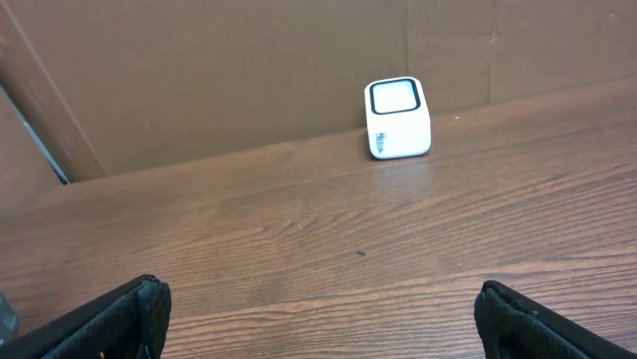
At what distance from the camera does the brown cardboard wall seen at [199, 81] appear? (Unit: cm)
60.4 centimeters.
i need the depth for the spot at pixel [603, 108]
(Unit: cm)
51.1 centimeters.
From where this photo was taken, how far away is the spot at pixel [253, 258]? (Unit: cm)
36.9 centimeters.
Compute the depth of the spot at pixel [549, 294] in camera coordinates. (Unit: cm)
26.3 centimeters.
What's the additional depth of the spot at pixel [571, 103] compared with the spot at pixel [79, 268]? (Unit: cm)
13.2 centimeters.
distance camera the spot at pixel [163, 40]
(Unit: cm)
56.8 centimeters.
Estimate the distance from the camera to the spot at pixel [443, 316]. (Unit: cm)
26.4 centimeters.
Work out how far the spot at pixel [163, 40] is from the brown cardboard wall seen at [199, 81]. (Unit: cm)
8.8 centimeters.
